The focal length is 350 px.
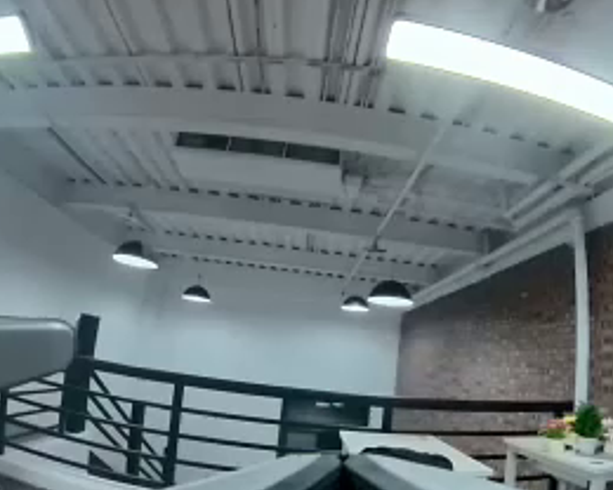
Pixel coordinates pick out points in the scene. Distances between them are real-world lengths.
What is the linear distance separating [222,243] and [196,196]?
1.422m

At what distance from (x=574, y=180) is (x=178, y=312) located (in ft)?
18.988

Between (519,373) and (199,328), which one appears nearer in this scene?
(519,373)

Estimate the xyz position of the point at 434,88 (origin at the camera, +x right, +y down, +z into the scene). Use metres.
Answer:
(0.833, -1.060, 2.198)

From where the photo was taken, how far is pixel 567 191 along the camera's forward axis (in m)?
2.324

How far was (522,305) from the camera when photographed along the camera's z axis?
3.249 m

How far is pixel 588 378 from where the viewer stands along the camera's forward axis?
2028 millimetres

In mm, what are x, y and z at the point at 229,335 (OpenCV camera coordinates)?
(-1297, 1501, 5817)

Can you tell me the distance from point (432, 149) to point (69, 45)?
2.613m

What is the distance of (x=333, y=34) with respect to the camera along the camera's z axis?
193.8 cm

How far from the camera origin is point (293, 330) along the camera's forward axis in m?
5.880

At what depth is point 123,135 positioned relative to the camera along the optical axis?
3240 millimetres

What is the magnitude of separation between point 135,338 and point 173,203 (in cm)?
287.1

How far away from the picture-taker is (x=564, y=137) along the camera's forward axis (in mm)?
2313

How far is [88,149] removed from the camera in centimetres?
356.0

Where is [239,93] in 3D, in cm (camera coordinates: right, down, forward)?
(-49.3, -109.7, 249.8)

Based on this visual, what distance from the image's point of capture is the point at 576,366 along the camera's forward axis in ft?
7.517

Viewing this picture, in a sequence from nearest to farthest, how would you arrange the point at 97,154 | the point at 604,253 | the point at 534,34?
1. the point at 534,34
2. the point at 604,253
3. the point at 97,154

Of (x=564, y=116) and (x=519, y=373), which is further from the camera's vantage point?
(x=519, y=373)

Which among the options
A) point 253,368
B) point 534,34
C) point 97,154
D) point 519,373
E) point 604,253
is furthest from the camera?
point 253,368

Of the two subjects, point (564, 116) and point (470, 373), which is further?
point (470, 373)

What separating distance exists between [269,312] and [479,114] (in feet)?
14.989

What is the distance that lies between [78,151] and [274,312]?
3.742 m
